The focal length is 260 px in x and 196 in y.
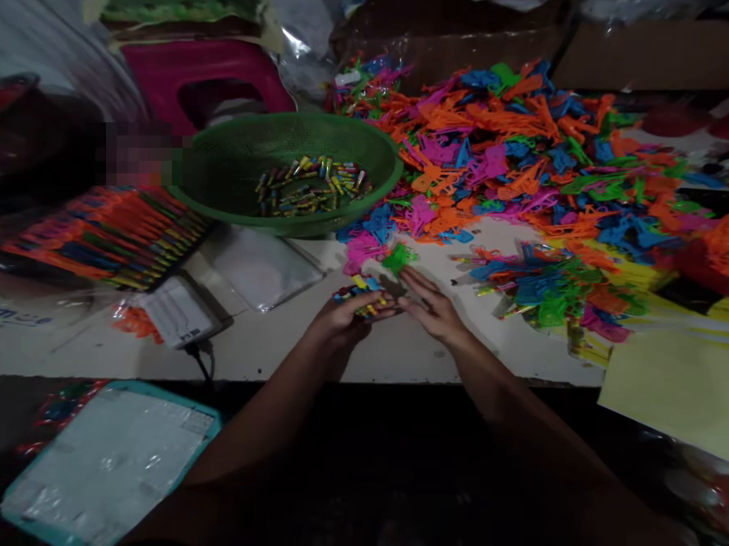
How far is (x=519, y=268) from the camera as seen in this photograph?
384 mm

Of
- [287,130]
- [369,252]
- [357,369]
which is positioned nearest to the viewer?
[357,369]

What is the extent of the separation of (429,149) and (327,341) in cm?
44.2

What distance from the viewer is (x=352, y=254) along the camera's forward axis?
45.7 cm

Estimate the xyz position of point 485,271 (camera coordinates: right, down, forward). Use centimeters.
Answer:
(18.8, -0.3, 39.4)

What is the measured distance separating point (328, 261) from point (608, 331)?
1.438ft

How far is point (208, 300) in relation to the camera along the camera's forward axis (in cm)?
43.2

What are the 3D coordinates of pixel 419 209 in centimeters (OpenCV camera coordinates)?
(9.5, -14.4, 43.5)

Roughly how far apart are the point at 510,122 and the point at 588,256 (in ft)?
1.021

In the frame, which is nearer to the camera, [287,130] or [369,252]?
[369,252]

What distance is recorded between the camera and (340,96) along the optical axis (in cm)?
57.7

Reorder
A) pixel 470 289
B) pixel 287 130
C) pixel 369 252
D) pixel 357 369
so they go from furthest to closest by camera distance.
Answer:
pixel 287 130 → pixel 369 252 → pixel 470 289 → pixel 357 369

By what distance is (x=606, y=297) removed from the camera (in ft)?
1.157

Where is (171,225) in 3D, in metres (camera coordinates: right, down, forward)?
(-0.304, -0.101, 0.422)

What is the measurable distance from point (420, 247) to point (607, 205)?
33.7 cm

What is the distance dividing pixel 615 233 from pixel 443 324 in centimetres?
37.0

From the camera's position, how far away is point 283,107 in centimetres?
54.5

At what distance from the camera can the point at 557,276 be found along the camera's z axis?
35.5 cm

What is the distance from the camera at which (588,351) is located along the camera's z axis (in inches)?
13.57

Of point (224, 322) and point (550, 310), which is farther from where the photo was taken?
point (224, 322)

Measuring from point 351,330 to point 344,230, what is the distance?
0.252 metres

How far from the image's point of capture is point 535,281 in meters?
0.359

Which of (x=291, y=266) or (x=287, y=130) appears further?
(x=287, y=130)
